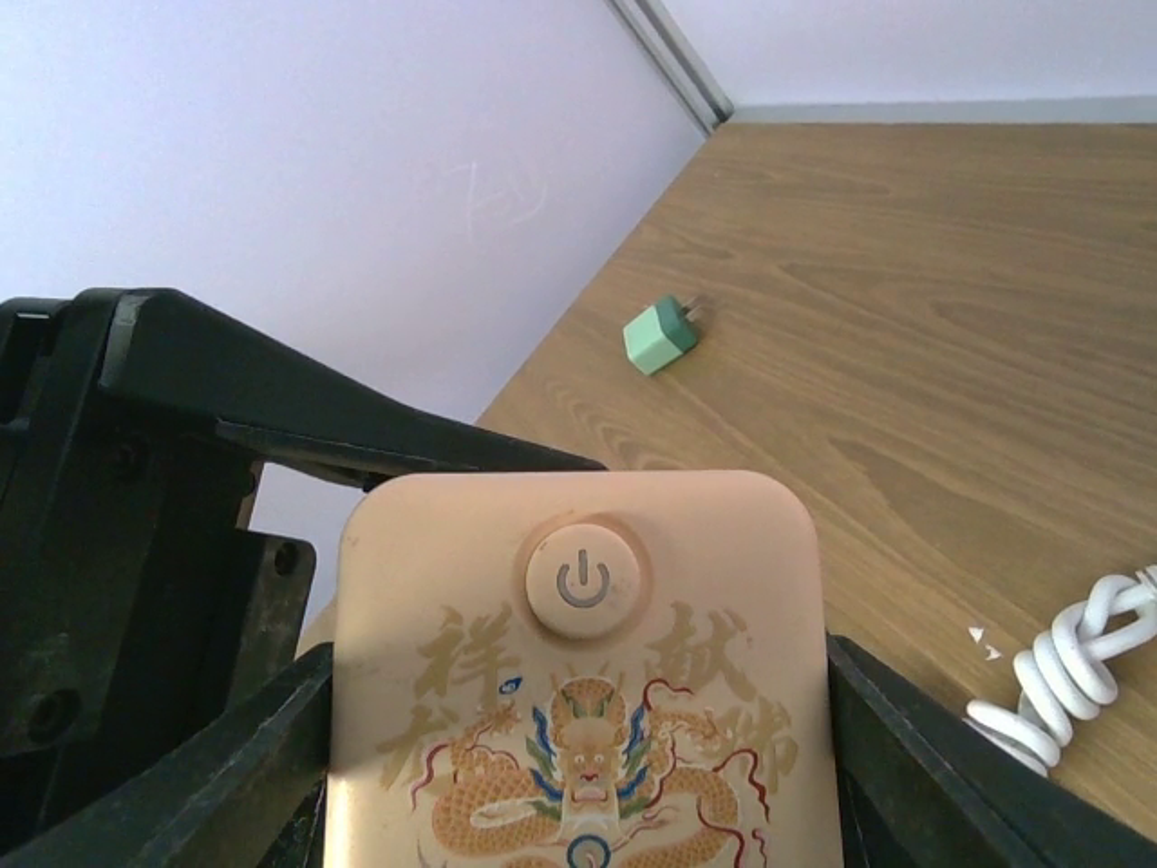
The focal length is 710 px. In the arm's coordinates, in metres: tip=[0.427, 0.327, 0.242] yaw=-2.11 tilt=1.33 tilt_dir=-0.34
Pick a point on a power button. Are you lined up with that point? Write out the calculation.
Power button: at (579, 579)
Spot straight below the gripper: (584, 679)
Offset right in the image ≈ 0.016 m
Offset up in the image ≈ -0.001 m
Image right, in the arm's axes = (cos(yaw), sin(yaw)) = (cos(-2.11), sin(-2.11)) = (-0.513, -0.858)
Image up, in the arm's axes = (-sin(yaw), cos(yaw)) = (0.858, -0.513)
Move = offset right × image right + offset up × image up = 0.016 × (-0.513, -0.858) + (-0.001) × (0.858, -0.513) = (-0.009, -0.013) m
Goal = tip + move = (0.427, 0.327) + (-0.009, -0.013) = (0.418, 0.314) m
Distance to move = √((-0.009)² + (-0.013)²) = 0.016 m
Lined up (within 0.02 m)? 0.016 < 0.02, so yes
